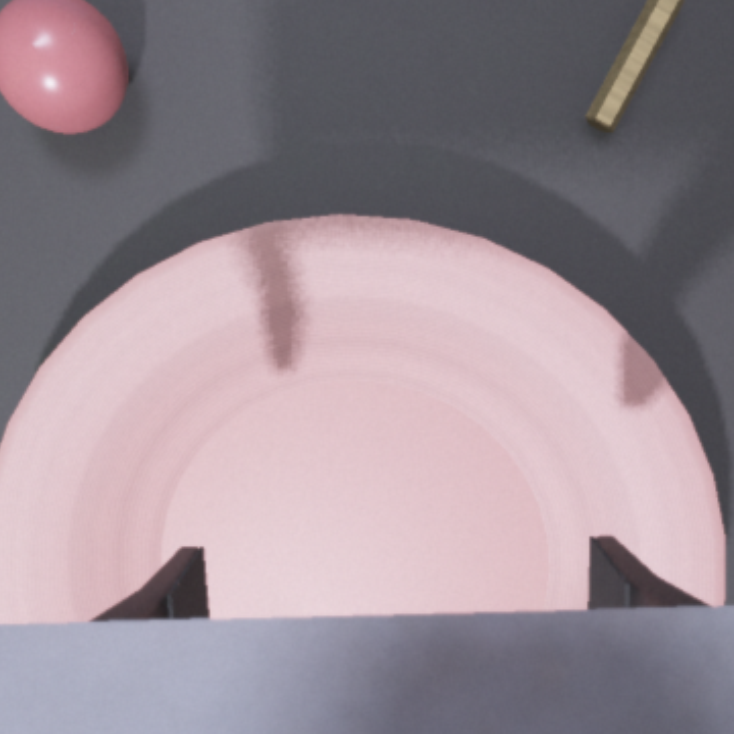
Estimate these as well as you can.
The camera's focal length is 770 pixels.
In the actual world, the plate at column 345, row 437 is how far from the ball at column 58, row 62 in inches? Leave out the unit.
4.6

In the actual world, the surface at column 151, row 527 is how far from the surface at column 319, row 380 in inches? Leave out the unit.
2.6

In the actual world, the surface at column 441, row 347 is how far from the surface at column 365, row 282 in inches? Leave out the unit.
1.1

